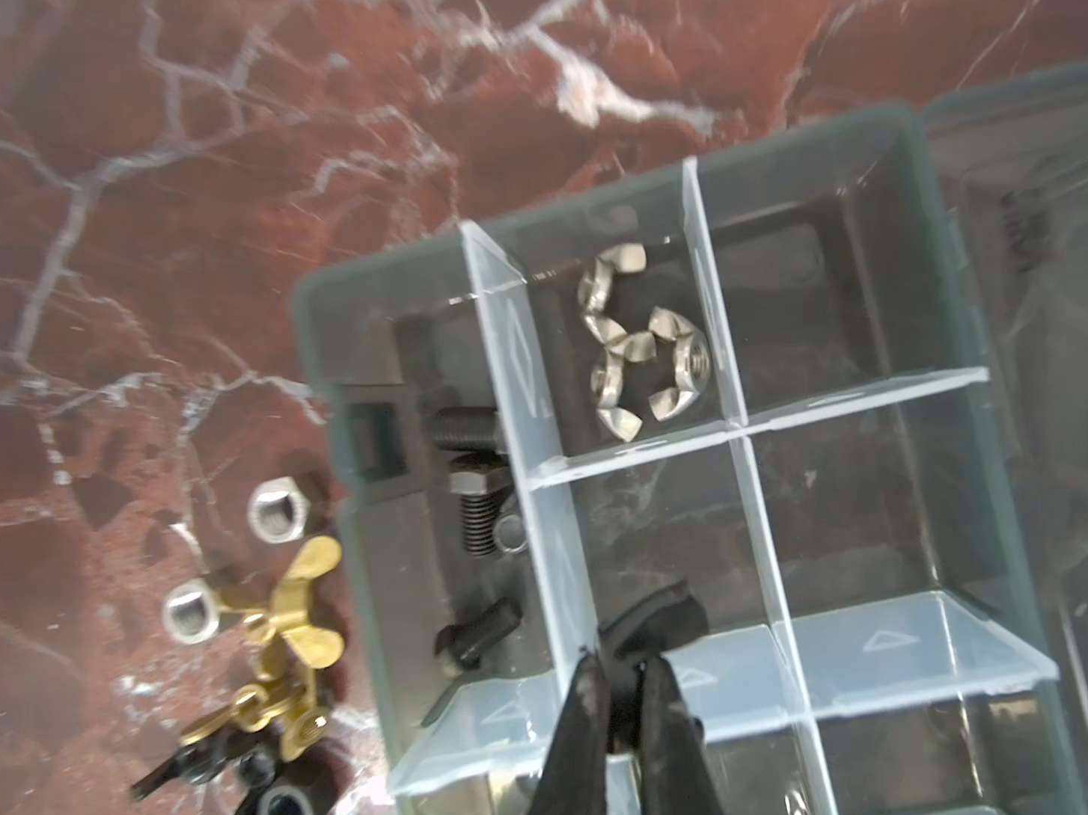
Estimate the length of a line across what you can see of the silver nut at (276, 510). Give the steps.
Real size: about 2.9 cm
Edge pixels: (247, 516), (323, 501)
Size in pixels = sqrt((323 - 247)^2 + (516 - 501)^2) = 77 px
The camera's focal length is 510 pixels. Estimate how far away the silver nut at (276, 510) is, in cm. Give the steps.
Distance = focal length * real size / size in pixels = 510 * 2.9 / 77 = 19.2 cm
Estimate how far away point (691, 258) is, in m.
0.193
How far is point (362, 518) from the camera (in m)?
0.166
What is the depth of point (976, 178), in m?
0.187
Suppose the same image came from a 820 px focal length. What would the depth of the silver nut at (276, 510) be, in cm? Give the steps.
Distance = focal length * real size / size in pixels = 820 * 2.9 / 77 = 30.9 cm
